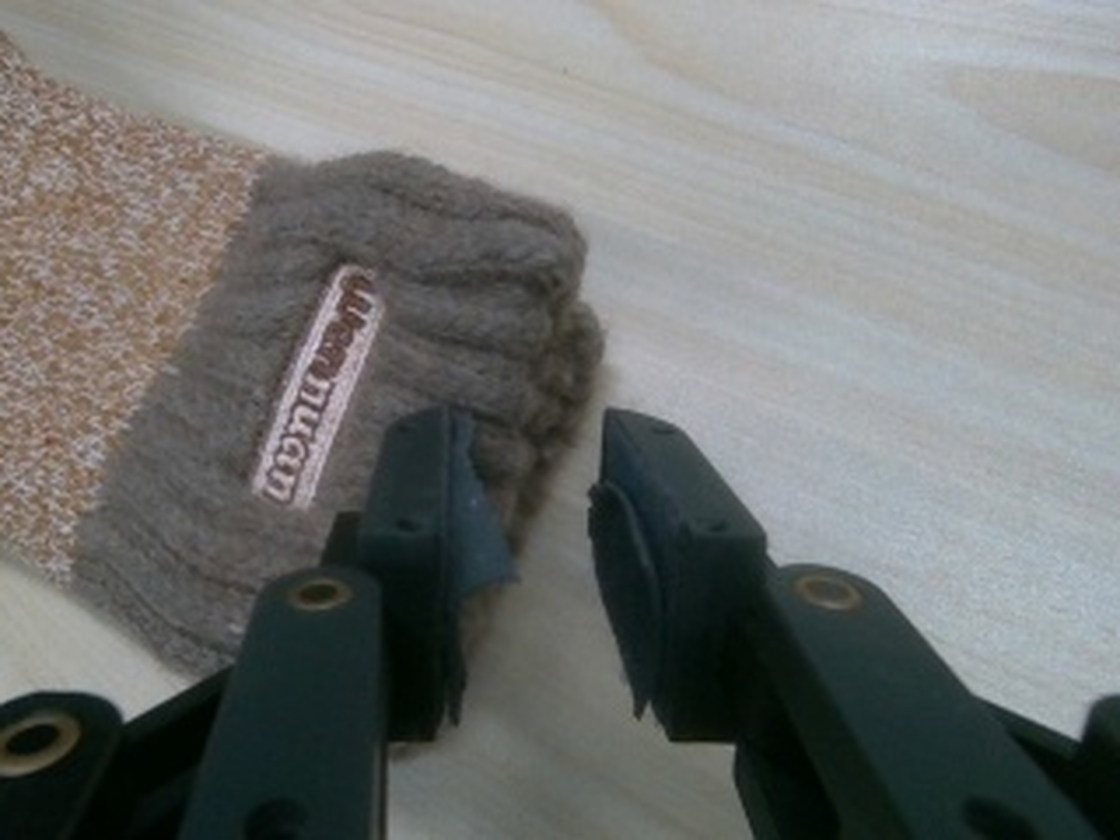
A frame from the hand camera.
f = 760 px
The depth of the small woven label @ x=320, y=376 is eleven centimetres.
Judging from the image, the small woven label @ x=320, y=376 is about four centimetres long.
